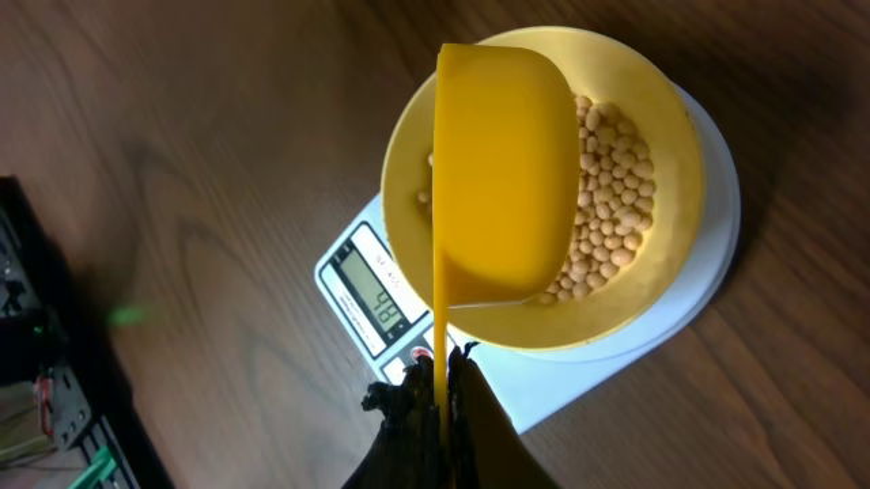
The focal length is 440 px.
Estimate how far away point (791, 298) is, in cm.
19.4
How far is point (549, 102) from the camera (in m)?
0.089
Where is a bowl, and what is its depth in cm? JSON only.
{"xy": [608, 74], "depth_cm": 16.3}
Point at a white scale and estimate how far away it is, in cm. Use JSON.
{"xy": [538, 381], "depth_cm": 22.0}
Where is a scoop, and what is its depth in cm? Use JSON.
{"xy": [506, 169], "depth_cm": 8.6}
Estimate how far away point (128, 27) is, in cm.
39.0
